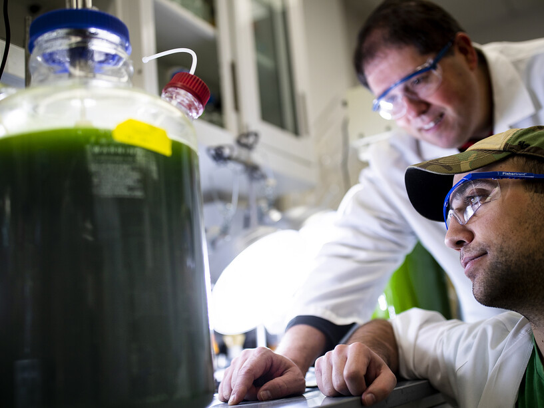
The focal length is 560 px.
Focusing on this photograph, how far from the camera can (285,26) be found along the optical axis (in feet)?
7.68

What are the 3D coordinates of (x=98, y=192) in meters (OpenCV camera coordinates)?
(-0.17, -0.01, 0.57)

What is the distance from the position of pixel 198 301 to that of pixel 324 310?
0.74 meters

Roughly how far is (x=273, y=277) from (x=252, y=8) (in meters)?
1.29

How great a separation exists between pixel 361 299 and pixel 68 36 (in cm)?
102

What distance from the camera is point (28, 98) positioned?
61cm

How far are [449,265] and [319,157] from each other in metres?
1.25

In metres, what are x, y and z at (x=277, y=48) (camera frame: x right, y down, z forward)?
(0.02, -0.63, 2.28)

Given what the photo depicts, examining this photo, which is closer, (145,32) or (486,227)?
(486,227)

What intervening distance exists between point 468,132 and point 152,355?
119 cm

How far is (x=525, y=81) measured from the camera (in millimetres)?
1509

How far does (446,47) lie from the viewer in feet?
4.88

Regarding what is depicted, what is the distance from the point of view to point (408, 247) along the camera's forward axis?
1.65 m

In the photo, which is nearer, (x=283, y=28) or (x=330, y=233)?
(x=330, y=233)

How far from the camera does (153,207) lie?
0.60 metres

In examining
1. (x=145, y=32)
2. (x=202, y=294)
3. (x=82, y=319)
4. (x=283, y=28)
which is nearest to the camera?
(x=82, y=319)

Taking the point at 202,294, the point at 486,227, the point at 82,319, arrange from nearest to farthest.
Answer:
the point at 82,319 → the point at 202,294 → the point at 486,227

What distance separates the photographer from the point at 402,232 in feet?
5.36

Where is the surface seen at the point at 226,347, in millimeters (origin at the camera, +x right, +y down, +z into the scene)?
(-170, 542, 2125)

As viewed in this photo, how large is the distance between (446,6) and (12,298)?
394 cm

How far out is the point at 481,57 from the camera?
1.63m

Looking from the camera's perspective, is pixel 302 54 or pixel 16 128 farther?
pixel 302 54

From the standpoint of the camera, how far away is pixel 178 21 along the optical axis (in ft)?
5.47
